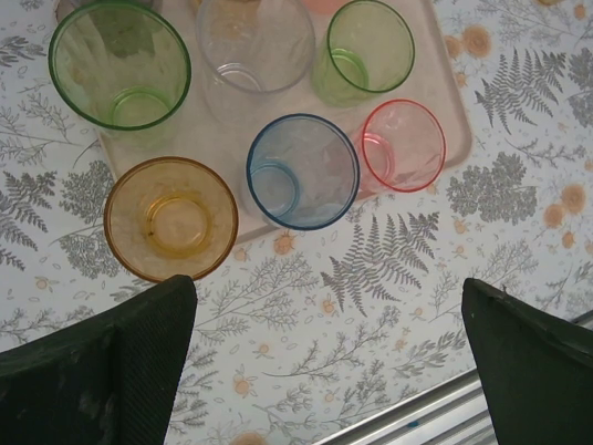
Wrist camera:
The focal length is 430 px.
Measured only along the gripper's pointing direction, how far away from the fingertips is the tray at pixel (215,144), in centimeters? Roughly is fine. Leave out the unit. -> 26
Compute the lateral displacement of the tray from the center of the fingertips. [centimeters] Roughly is fine. Leave out the unit. Count right as positive. -> -11
